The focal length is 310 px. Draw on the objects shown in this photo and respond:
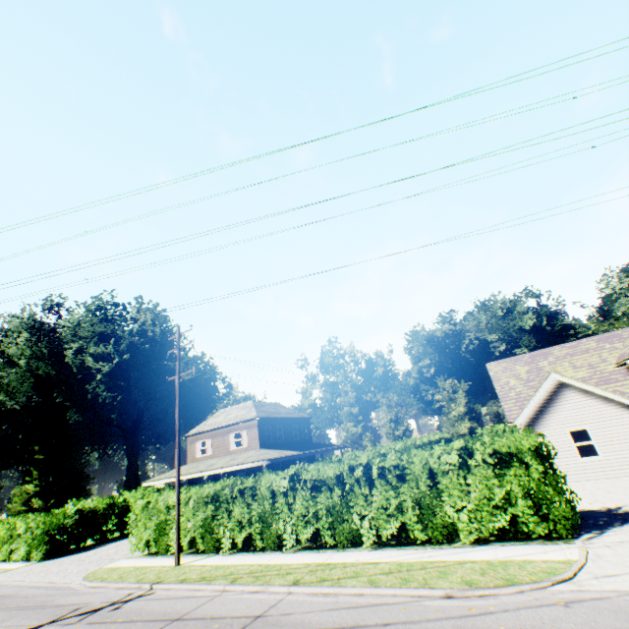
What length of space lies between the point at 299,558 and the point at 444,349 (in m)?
51.5

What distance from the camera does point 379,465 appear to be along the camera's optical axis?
12156 mm

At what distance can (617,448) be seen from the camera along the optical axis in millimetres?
16438

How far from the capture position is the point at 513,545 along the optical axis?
383 inches

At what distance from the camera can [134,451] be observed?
58.1 m

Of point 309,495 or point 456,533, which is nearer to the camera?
point 456,533

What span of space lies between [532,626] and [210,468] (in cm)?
2820

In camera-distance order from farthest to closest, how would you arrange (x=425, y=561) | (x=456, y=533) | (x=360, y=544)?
(x=360, y=544) > (x=456, y=533) > (x=425, y=561)

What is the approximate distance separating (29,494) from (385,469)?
59450 mm

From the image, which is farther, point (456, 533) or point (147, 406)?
point (147, 406)

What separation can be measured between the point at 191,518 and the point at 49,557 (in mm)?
15499

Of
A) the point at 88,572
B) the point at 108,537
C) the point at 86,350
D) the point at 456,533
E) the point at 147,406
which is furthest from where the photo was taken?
the point at 147,406

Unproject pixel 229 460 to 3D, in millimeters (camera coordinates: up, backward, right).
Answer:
(-13849, -29844, -8067)

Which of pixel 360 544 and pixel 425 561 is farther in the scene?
pixel 360 544

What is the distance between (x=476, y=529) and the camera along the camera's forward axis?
35.3ft

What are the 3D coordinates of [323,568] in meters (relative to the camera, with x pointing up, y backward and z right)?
(-8.70, -10.77, 0.32)

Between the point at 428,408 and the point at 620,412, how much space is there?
44988 mm

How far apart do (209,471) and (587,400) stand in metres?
28.9

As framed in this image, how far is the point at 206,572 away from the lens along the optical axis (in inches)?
499

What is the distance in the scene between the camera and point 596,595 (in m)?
6.64

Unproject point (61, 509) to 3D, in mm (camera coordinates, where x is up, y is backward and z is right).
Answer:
(-15614, -25172, -20255)

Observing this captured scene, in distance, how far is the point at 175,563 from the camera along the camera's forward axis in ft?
47.8

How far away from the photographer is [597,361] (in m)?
20.0
